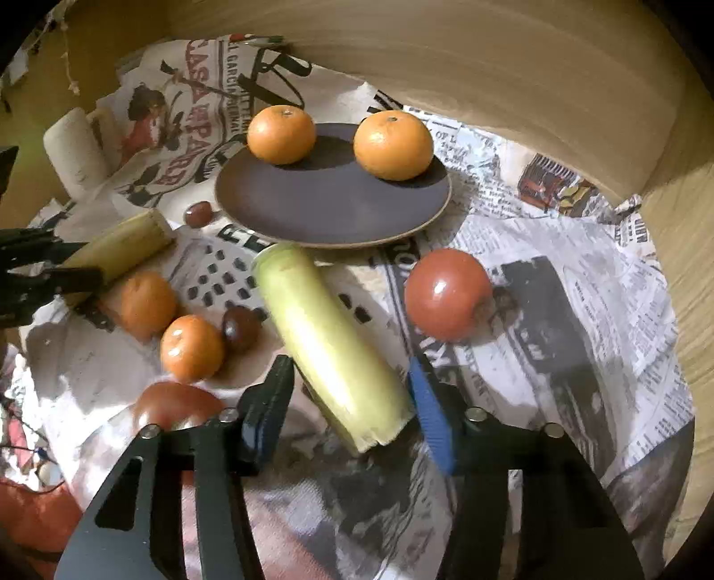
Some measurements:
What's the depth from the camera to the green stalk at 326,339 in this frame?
approximately 11.1 cm
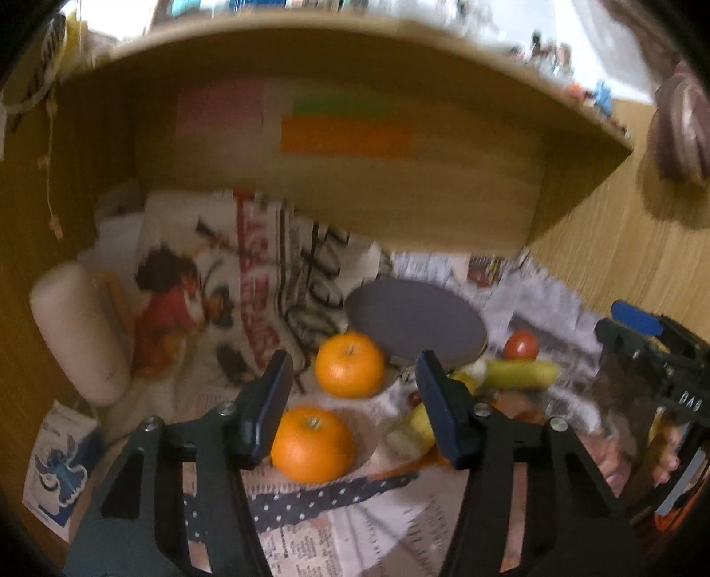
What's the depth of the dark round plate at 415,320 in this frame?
approximately 36.6 cm
